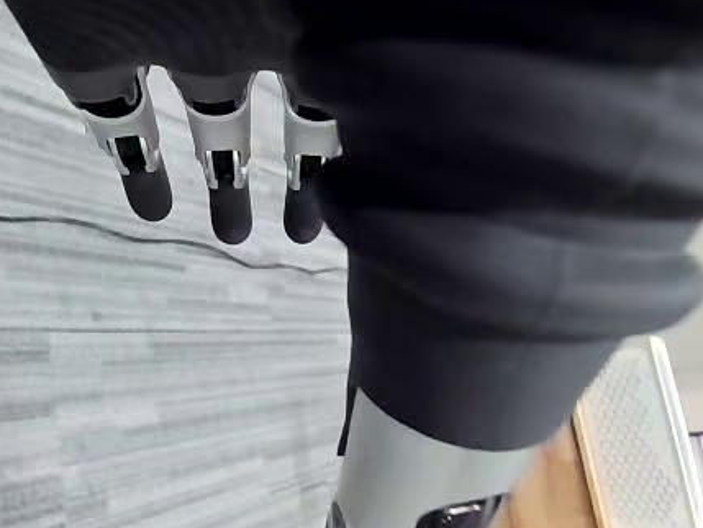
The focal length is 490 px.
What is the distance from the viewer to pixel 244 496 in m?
0.808

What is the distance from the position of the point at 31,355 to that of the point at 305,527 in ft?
1.900

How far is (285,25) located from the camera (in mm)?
66

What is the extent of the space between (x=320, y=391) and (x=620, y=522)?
641 millimetres

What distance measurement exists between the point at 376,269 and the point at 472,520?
0.066 metres

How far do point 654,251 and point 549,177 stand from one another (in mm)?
21

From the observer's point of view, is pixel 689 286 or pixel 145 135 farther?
pixel 145 135

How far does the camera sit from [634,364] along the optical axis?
39.44 inches

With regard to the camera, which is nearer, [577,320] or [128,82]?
[577,320]

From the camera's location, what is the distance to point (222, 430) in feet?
2.663

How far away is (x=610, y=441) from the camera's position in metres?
1.002

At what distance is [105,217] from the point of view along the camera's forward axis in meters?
0.750

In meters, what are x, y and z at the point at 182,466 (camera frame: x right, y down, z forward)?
(-0.263, 0.313, 0.730)

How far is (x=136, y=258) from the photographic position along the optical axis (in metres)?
0.775

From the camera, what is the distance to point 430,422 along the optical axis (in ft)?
0.278

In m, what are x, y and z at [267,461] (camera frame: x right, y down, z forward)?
(-0.155, 0.361, 0.870)

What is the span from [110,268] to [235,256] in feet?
0.881

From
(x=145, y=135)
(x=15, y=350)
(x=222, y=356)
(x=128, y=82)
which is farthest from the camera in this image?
(x=222, y=356)

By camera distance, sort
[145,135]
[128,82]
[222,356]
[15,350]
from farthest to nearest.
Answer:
[222,356]
[15,350]
[145,135]
[128,82]

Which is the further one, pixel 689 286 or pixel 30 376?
pixel 30 376

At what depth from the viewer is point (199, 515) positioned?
73.0 cm

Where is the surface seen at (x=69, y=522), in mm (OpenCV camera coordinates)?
(-355, 324, 581)
